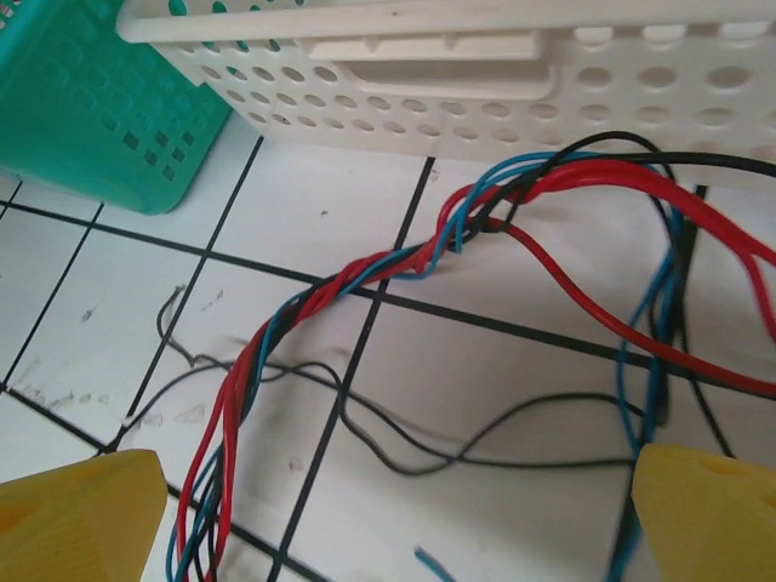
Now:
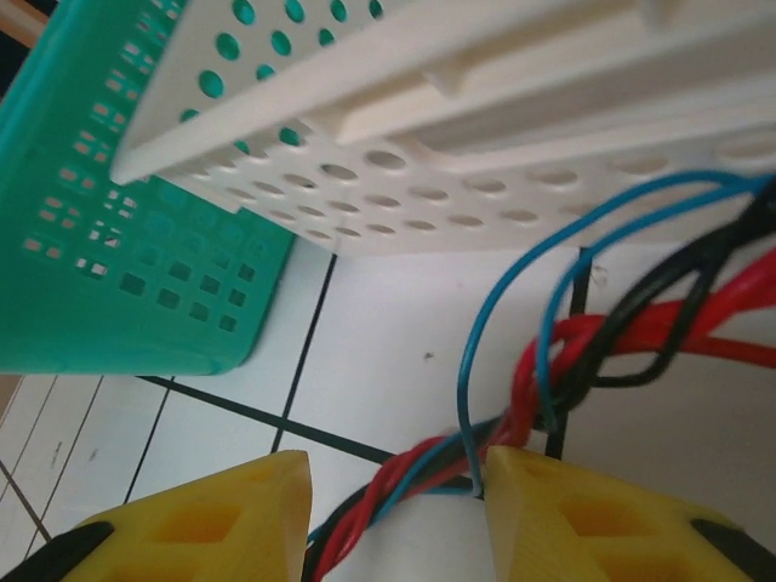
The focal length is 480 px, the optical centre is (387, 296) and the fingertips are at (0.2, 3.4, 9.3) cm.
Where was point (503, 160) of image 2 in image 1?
[390, 91]
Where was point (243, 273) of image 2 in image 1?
[185, 137]
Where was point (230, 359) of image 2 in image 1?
[162, 203]
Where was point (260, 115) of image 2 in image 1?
[268, 32]
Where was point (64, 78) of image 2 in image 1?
out of view
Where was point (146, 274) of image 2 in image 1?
[119, 116]
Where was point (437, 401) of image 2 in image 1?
[328, 241]
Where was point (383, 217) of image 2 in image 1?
[311, 112]
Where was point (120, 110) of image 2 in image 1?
out of view
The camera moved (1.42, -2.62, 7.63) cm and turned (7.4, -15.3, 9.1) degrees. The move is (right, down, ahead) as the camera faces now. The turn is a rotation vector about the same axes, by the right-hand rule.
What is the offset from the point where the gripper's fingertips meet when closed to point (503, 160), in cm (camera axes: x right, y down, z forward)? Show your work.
In image 1: (390, 91)
Lens distortion: small, but the point shifts too little to triangulate reliably
Estimated depth ≈ 8.4 cm
Right of the camera = (x − centre x) × depth / focal length = (503 − 387) × 8.4 / 480 = 2.0 cm
Down from the camera = (y − centre y) × depth / focal length = (160 − 296) × 8.4 / 480 = -2.4 cm
Offset = (right, down, depth) − fingertips = (2.0, -2.4, 8.4) − (0.2, 3.4, 9.3) = (1.8, -5.8, -0.9) cm
Is that point where the fingertips would close? no
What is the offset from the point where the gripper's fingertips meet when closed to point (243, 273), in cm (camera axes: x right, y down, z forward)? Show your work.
In image 1: (185, 137)
Lens distortion: small
Without the rotation = (185, 137) rotated by (-7.4, 15.3, -9.1) degrees = (312, 233)
Disparity in x = 312 − 243 = 69 px
Pixels from centre = 312 − 387 = -75 px
Depth = (focal length × move right − pixels from centre × move ahead) / disparity = (480 × 1.42 − (-75) × 7.63) / 69 = (681.6 − (-572.25)) / 69 = 1253.85 / 69 = 18.2 cm
Right of the camera = (x − centre x) × depth / focal length = (243 − 387) × 18.2 / 480 = -5.5 cm
Down from the camera = (y − centre y) × depth / focal length = (273 − 296) × 18.2 / 480 = -0.9 cm
Offset = (right, down, depth) − fingertips = (-5.5, -0.9, 18.2) − (0.2, 3.4, 9.3) = (-5.7, -4.3, 8.9) cm
Is that point where the fingertips would close? no
